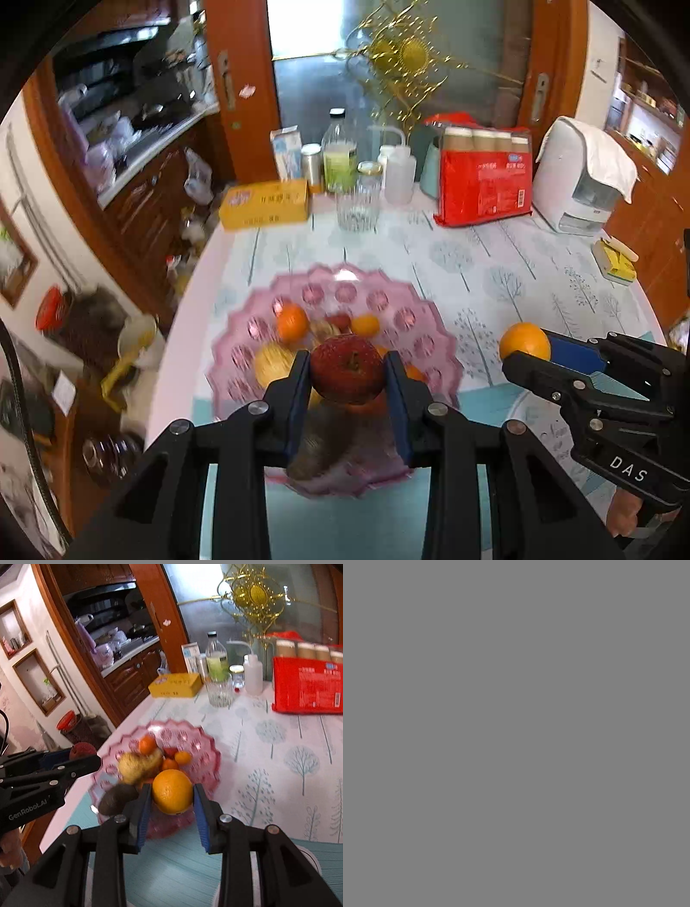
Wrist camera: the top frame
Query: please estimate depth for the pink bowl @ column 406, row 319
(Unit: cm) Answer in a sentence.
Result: Seen from the camera, the pink bowl @ column 406, row 319 lies at a depth of 32.7 cm.
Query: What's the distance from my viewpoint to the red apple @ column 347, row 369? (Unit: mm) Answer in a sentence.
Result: Looking through the camera, the red apple @ column 347, row 369 is about 107 mm away.
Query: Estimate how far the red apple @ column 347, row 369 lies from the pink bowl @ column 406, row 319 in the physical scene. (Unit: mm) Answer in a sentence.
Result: In the real scene, the pink bowl @ column 406, row 319 and the red apple @ column 347, row 369 are separated by 234 mm, point to point.
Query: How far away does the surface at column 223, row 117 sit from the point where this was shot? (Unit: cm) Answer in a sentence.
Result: The surface at column 223, row 117 appears at a camera distance of 49.3 cm.
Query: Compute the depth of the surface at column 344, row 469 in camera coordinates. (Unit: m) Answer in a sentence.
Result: The surface at column 344, row 469 sits 0.220 m from the camera.
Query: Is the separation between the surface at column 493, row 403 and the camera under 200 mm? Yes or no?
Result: no
